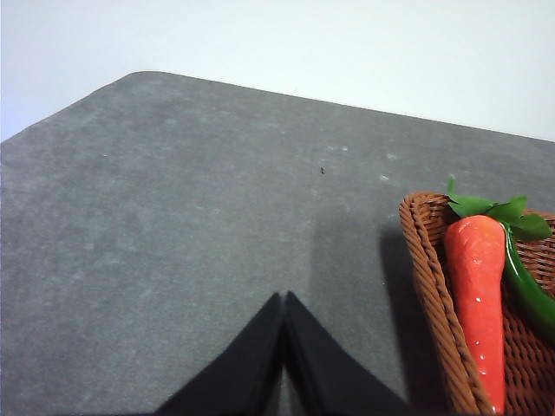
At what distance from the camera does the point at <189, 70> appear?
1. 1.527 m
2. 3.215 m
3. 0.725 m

3.

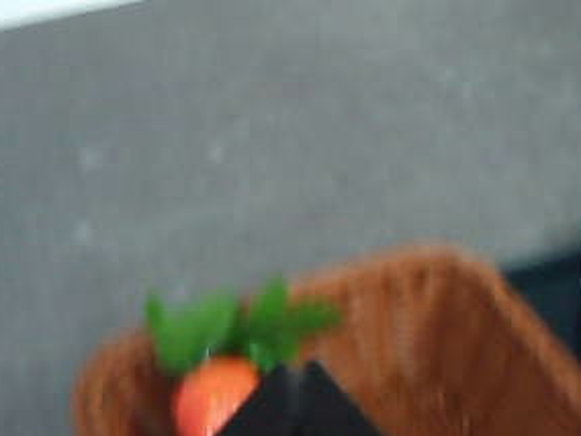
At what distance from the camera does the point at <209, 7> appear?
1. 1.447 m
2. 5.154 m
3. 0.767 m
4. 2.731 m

3.

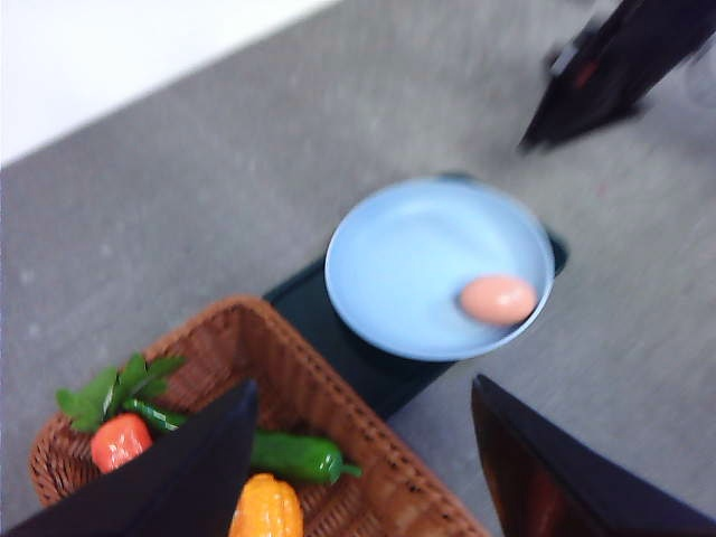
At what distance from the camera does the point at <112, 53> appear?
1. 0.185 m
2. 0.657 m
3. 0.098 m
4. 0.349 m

2.

